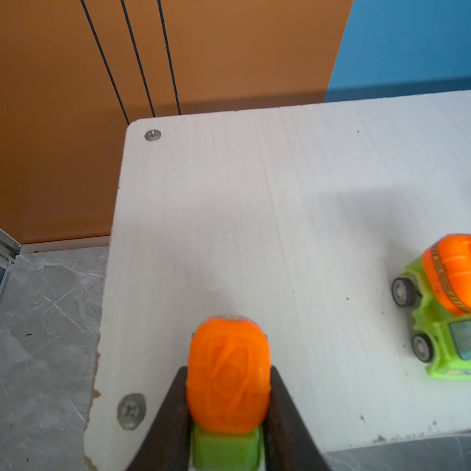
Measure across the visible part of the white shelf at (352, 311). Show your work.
Physical span ≈ 20.1 cm
Opposite edges: (334, 103), (364, 445)
Span in pixels = √((364 - 334)² + (445 - 103)²) = 343 px
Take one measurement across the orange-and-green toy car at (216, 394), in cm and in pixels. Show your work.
Physical span ≈ 2.4 cm
Opposite edges: (186, 394), (269, 395)
Span in pixels = √((269 - 186)² + (395 - 394)²) = 83 px
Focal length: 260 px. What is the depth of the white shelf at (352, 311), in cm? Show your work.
Depth = focal length · physical span / span in pixels = 260 · 20.1 / 343 = 15.2 cm
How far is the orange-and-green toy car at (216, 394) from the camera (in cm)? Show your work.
Depth = focal length · physical span / span in pixels = 260 · 2.4 / 83 = 7.5 cm
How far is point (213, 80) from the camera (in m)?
0.33
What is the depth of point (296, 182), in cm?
16.9
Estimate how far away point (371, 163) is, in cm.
17.5
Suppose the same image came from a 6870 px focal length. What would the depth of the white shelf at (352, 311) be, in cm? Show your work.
Depth = focal length · physical span / span in pixels = 6870 · 20.1 / 343 = 402.6 cm
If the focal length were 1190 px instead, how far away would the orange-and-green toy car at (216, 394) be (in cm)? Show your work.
Depth = focal length · physical span / span in pixels = 1190 · 2.4 / 83 = 34.4 cm
